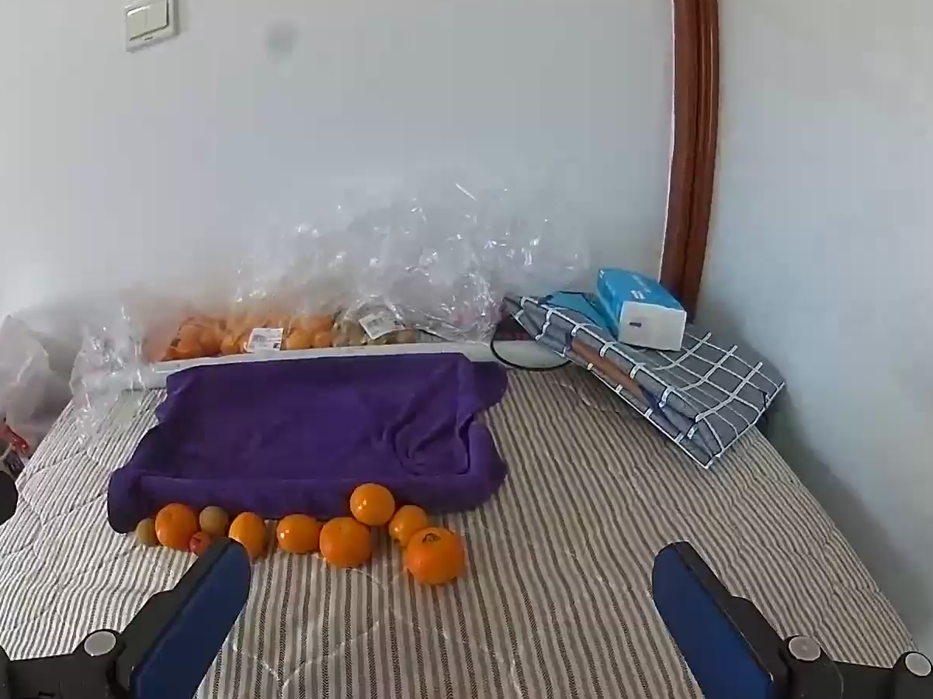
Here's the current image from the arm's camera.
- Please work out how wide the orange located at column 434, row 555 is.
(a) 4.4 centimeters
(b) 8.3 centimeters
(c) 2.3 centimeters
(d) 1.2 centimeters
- a
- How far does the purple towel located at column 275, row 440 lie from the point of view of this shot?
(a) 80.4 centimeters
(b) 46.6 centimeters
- b
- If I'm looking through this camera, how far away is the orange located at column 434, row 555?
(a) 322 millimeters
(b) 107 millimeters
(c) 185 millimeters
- a
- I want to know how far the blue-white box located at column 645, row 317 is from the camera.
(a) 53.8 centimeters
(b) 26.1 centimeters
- a
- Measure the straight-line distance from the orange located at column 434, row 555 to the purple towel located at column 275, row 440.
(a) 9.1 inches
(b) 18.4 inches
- a
